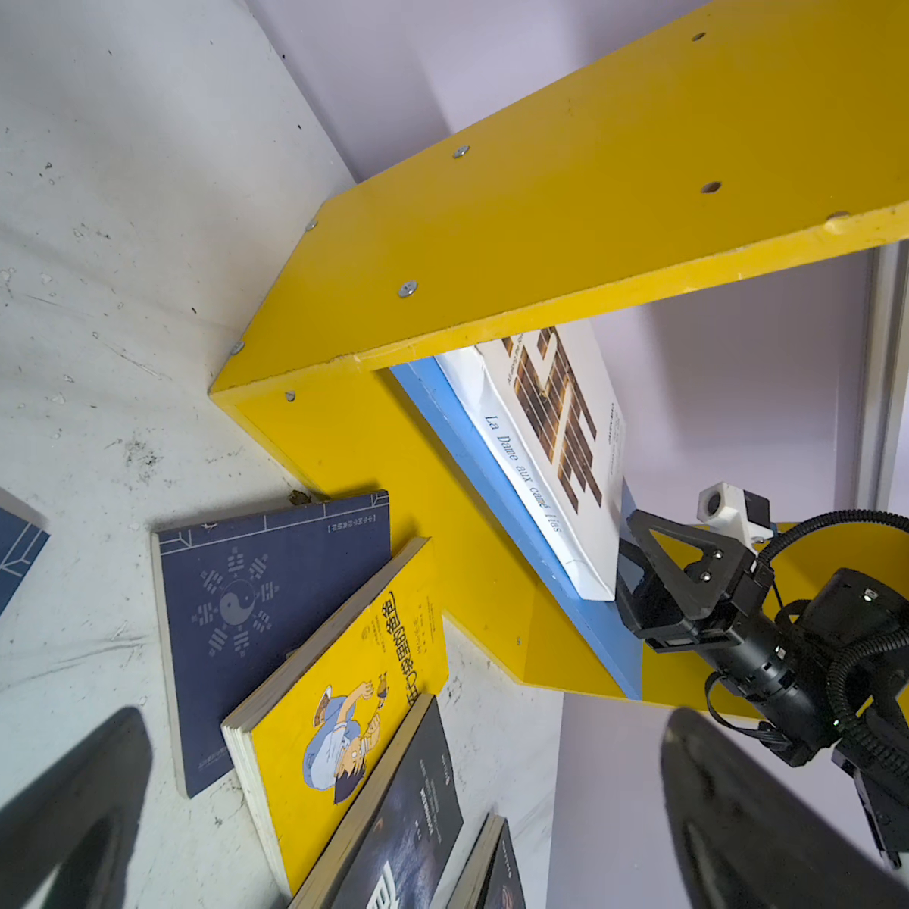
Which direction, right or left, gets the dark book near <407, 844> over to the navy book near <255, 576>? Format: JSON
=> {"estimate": "left"}
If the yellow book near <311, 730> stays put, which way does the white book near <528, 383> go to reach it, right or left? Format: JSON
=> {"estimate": "left"}
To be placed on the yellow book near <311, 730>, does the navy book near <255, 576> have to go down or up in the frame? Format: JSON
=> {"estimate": "down"}
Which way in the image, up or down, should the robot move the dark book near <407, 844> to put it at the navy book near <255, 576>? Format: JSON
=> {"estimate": "up"}
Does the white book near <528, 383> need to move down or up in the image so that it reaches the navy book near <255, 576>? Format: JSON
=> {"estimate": "down"}
